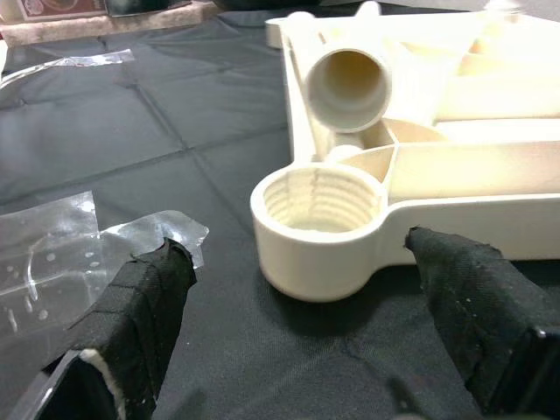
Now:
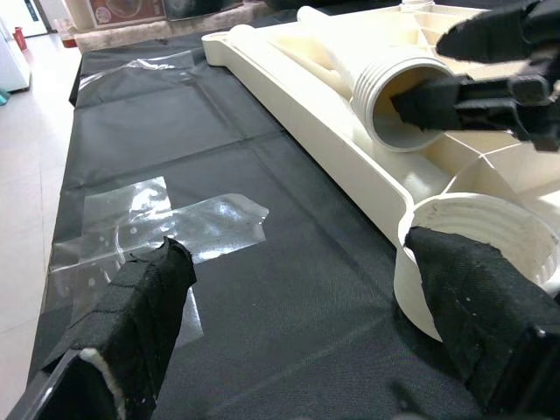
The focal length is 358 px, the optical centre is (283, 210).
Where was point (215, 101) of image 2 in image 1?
[156, 106]
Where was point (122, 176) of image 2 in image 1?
[43, 191]
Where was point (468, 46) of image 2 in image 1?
moved
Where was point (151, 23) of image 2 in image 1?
[91, 17]
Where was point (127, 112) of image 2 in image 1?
[54, 116]
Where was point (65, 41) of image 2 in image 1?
out of view
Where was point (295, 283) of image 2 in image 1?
[235, 314]
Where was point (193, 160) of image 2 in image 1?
[127, 172]
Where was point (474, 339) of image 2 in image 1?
on the gripper
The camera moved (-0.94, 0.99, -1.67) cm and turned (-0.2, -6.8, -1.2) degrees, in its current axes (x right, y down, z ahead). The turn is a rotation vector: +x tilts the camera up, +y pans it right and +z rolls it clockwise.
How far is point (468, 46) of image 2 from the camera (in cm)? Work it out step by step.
Same point in image 1: it moved, so can't triangulate
Depth by eye ≈ 16.8 cm
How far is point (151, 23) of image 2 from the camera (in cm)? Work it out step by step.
Same point in image 1: (91, 17)
Lens distortion: small
Corrected for the turn = (91, 17) rotated by (0.2, 6.8, 1.2) degrees = (146, 22)
Disparity in x = 146 - 151 = -5 px, too small to triangulate
Depth by eye ≈ 100.1 cm
